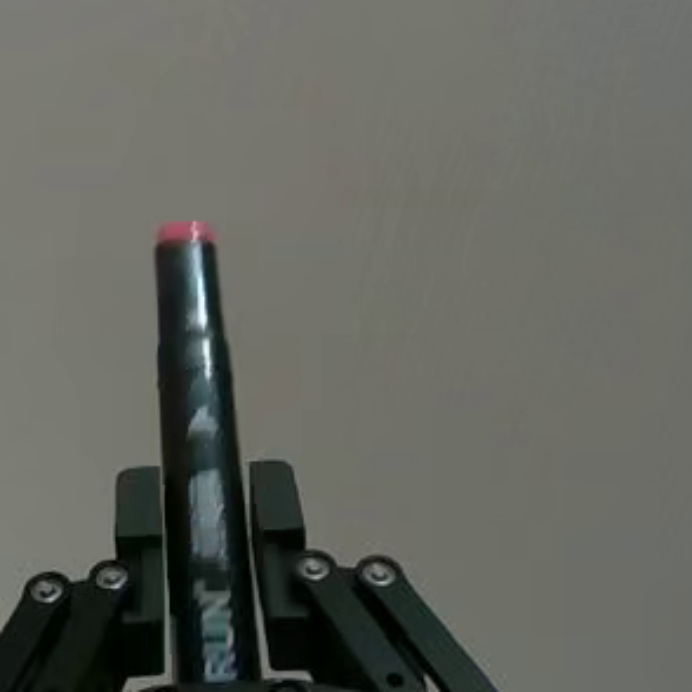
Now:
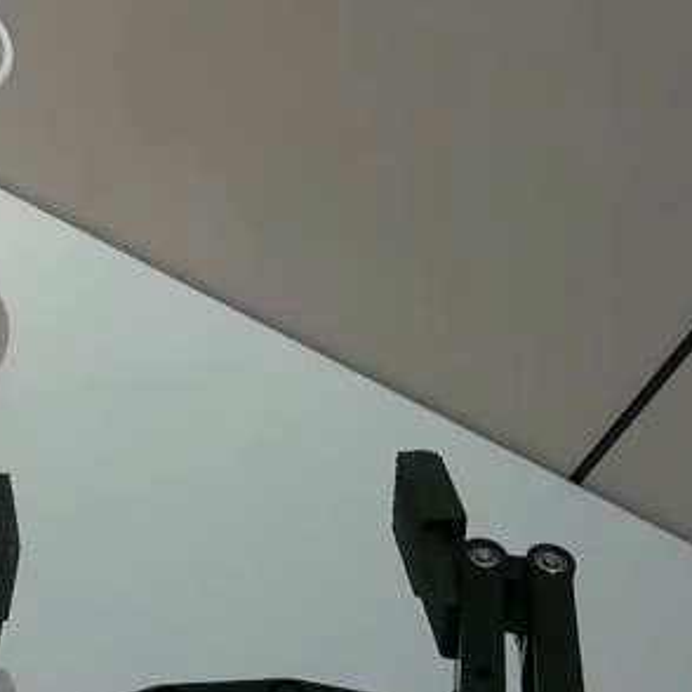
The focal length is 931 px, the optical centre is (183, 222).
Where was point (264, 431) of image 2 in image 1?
out of view
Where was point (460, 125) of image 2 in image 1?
out of view
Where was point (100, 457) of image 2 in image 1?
out of view
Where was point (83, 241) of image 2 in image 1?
out of view
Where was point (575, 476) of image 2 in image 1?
out of view
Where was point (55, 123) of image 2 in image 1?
out of view
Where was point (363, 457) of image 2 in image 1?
out of view
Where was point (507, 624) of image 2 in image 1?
on the gripper
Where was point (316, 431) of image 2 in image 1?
out of view
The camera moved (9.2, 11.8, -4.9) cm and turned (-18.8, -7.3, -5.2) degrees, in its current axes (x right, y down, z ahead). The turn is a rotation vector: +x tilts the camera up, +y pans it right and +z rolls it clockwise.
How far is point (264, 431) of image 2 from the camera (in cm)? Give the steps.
Match in image 1: out of view, so can't triangulate
Depth ≈ 30.8 cm
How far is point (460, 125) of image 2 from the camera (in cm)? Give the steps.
Match in image 1: out of view, so can't triangulate
Depth ≈ 28.8 cm
